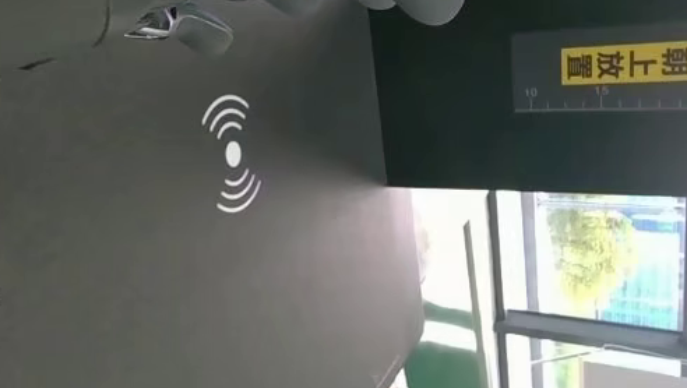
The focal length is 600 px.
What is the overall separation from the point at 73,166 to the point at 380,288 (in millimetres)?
274

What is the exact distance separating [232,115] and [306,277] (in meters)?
0.11

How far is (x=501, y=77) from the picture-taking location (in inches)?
14.76

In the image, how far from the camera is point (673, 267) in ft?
10.64

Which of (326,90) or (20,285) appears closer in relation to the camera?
(20,285)

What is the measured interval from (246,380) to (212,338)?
0.04 meters

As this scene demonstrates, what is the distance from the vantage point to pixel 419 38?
0.39 metres

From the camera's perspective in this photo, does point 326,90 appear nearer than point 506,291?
Yes

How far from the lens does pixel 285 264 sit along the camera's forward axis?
323 mm

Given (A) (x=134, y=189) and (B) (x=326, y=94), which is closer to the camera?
(A) (x=134, y=189)

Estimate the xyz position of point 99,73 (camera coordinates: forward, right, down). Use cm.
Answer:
(20.7, -8.7, -4.3)

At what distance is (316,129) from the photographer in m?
0.34

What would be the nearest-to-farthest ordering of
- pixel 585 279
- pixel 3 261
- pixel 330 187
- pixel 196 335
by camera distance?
pixel 3 261
pixel 196 335
pixel 330 187
pixel 585 279

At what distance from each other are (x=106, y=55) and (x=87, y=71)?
1.1cm

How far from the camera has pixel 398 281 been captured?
46.4cm

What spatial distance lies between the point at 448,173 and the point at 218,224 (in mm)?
192

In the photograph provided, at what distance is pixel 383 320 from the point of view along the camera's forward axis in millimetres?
441

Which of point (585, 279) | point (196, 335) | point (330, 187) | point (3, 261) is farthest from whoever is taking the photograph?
point (585, 279)

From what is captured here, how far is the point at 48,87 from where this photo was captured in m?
0.19

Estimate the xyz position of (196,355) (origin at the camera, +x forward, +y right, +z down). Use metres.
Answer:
(0.262, -0.064, 0.070)

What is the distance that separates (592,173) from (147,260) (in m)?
0.27

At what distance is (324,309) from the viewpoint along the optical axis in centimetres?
36.2

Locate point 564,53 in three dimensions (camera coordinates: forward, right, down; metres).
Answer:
(0.355, 0.129, -0.082)
